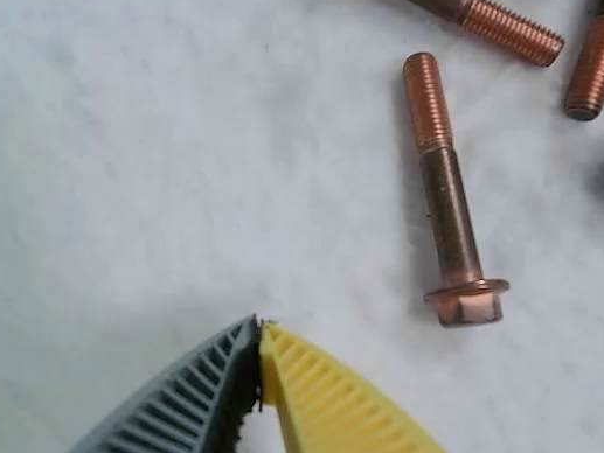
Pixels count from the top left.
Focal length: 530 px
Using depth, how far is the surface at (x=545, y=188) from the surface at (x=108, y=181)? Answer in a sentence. My estimate is 132 mm.
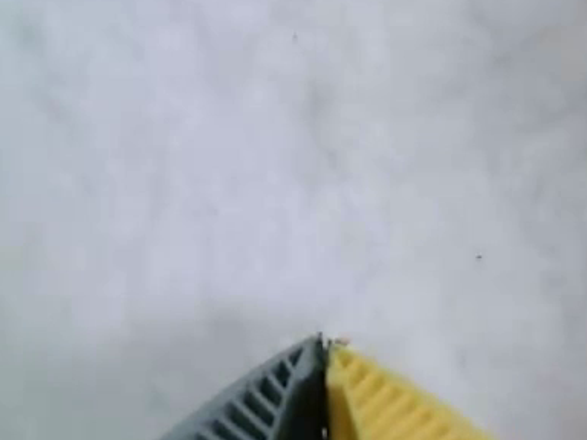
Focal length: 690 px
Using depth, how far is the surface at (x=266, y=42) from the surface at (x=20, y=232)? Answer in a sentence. My estimate is 74 mm.
